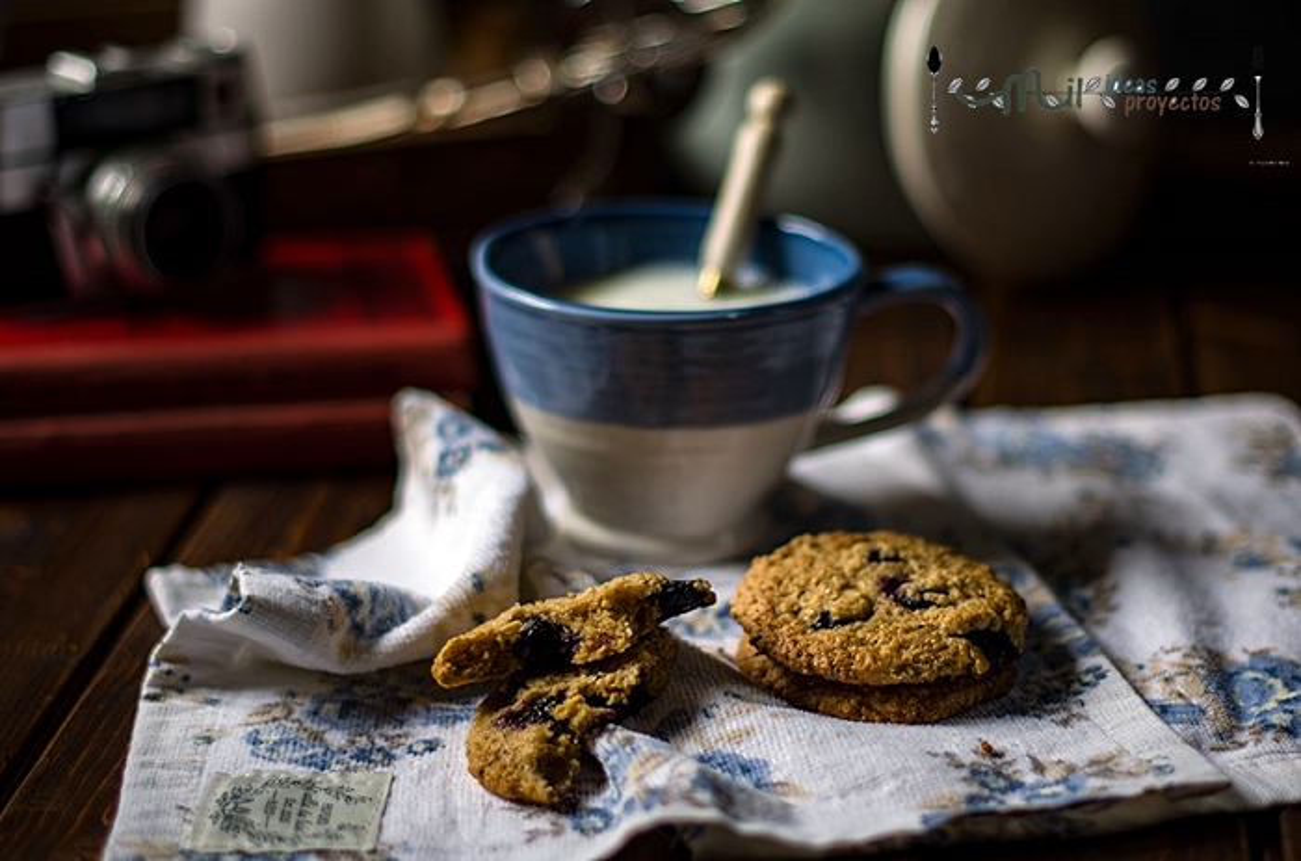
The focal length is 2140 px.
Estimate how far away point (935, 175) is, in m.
0.73
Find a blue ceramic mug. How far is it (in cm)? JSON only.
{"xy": [690, 372], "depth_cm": 55.1}
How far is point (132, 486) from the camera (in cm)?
63.6
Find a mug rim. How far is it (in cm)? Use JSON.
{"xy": [653, 209], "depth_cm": 62.8}
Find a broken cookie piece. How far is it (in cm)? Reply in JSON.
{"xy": [567, 629], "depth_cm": 49.2}
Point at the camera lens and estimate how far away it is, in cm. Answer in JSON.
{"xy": [164, 220], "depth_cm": 66.4}
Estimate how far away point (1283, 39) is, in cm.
95.9
